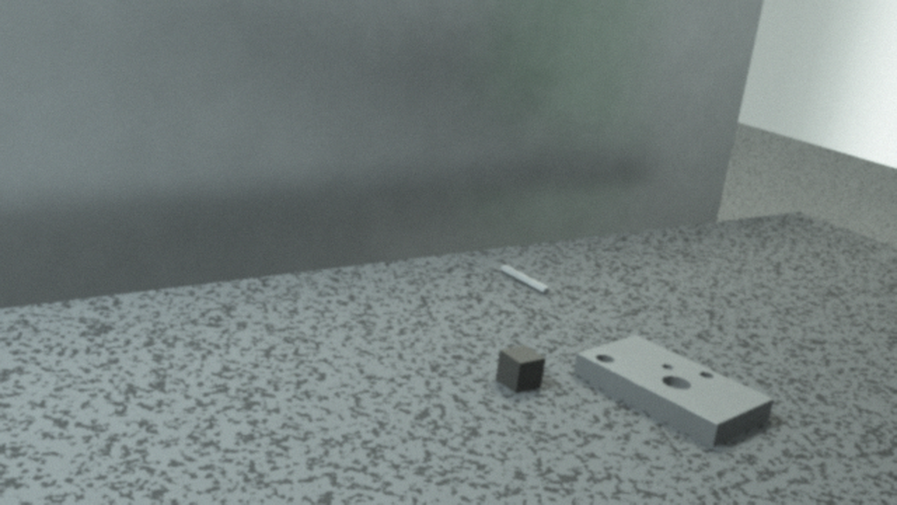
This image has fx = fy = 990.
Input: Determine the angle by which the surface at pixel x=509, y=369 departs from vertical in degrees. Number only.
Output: 0
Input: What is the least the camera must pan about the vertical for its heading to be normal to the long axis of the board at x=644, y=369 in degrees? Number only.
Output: 48
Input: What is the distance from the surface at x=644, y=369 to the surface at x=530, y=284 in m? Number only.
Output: 0.231
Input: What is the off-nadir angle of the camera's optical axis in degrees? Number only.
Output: 71
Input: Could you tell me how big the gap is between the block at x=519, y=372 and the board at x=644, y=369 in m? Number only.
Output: 0.046
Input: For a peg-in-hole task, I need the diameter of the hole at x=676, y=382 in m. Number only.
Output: 0.024
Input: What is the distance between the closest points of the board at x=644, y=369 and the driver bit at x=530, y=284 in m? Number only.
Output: 0.144
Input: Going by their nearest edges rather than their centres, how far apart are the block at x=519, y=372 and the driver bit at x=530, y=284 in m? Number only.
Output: 0.197
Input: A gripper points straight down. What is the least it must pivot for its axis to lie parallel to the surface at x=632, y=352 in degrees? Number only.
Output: 90
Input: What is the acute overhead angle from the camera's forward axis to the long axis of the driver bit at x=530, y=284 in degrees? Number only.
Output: 39
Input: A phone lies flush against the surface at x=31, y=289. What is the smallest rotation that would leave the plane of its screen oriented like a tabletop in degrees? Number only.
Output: 90
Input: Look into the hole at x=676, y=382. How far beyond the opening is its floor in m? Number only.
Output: 0.008
